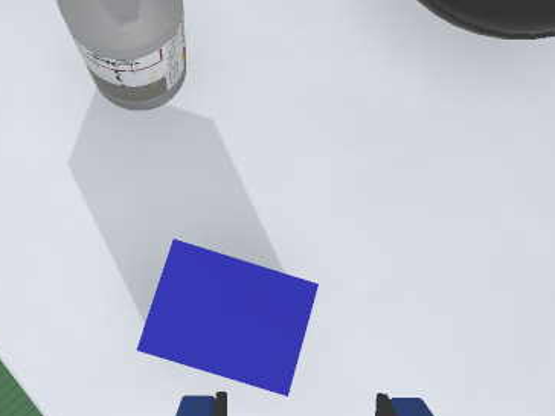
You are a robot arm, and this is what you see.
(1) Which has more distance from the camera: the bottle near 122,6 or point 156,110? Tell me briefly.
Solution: Between point 156,110 and the bottle near 122,6, the object deeper in the scene is point 156,110.
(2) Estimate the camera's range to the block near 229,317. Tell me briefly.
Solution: From the lens, the block near 229,317 is about 21.2 cm away.
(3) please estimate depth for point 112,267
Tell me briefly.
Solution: Point 112,267 is at a depth of 27.1 cm.
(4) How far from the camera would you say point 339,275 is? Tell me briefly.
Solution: Point 339,275 lies at roughly 28.8 cm from the camera.
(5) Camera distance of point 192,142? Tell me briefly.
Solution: The depth of point 192,142 is 28.8 cm.
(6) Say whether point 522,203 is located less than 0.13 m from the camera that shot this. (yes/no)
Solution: No
